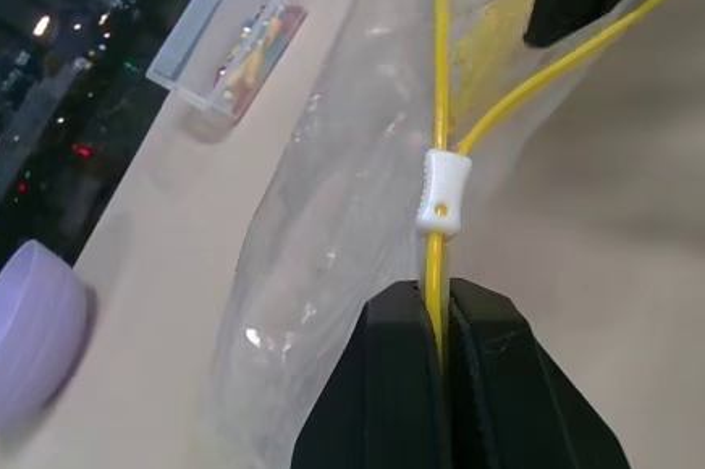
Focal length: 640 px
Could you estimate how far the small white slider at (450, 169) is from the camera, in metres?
0.093 m
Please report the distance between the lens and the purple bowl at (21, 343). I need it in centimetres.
40.2 cm
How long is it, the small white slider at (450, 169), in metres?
0.012 m
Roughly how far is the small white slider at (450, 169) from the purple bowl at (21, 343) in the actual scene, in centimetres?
39.2 cm
